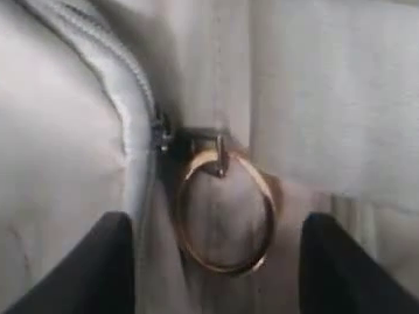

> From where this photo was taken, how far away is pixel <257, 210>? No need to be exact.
129 mm
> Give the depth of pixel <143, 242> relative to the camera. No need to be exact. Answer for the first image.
130 mm
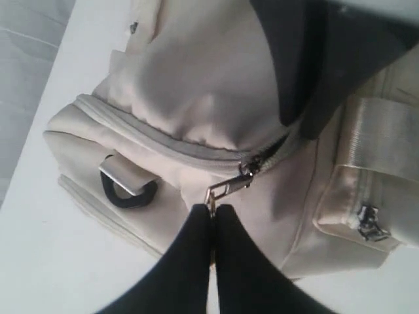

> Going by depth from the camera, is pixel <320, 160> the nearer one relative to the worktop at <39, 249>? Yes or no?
yes
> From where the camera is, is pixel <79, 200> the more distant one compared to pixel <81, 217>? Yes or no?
no
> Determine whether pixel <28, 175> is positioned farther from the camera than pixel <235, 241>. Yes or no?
yes
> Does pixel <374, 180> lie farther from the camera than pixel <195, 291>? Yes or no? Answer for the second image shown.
yes
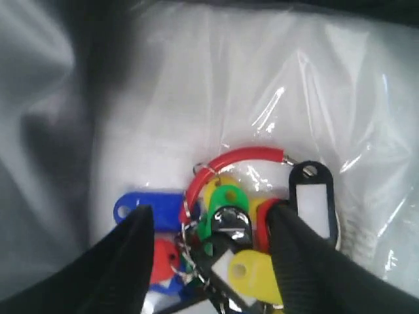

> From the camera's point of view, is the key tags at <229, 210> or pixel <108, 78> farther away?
pixel <108, 78>
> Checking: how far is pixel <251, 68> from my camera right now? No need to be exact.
187 mm
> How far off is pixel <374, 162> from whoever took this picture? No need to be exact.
179 mm
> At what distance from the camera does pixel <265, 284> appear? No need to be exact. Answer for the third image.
153 mm
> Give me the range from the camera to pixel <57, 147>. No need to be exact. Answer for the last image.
167 mm
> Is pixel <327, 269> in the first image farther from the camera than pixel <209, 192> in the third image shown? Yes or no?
no
